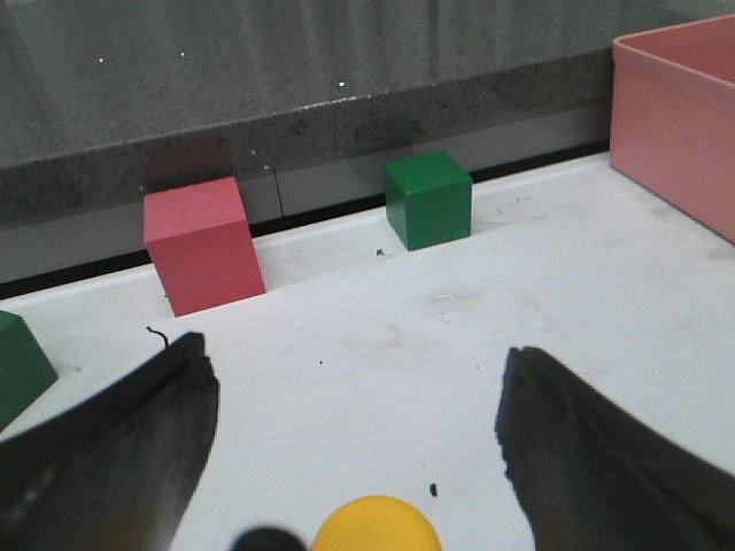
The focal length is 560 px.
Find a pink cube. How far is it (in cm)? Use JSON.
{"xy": [198, 230], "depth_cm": 33.2}
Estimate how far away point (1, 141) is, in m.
0.379
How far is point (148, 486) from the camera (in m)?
0.084
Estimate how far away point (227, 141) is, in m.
0.380
